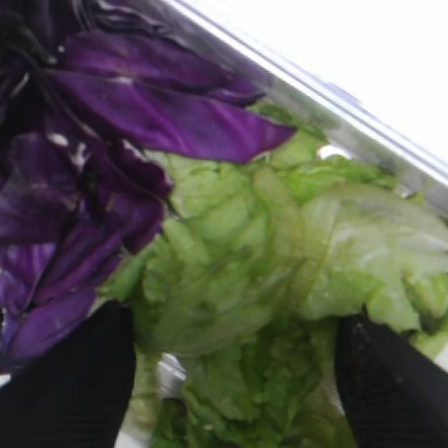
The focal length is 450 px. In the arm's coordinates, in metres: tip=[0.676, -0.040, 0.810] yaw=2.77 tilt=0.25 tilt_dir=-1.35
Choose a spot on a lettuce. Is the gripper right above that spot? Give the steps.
Lettuce: pixel (309, 272)
Where the gripper would land: (236, 331)
Offset right in the picture ≈ 0.019 m
Offset up in the picture ≈ 0.018 m
Picture right, in the arm's axes = (cos(yaw), sin(yaw)) = (cos(2.77), sin(2.77)) = (-0.932, 0.363)
Picture up, in the arm's axes = (-sin(yaw), cos(yaw)) = (-0.363, -0.932)
Move = offset right × picture right + offset up × picture up = 0.019 × (-0.932, 0.363) + 0.018 × (-0.363, -0.932) = (-0.024, -0.010) m
Goal = tip + move = (0.676, -0.040) + (-0.024, -0.010) = (0.652, -0.050) m
Distance to move = √((-0.024)² + (-0.010)²) = 0.026 m
Lined up (within 0.02 m)? 0.026 ≥ 0.02, so no
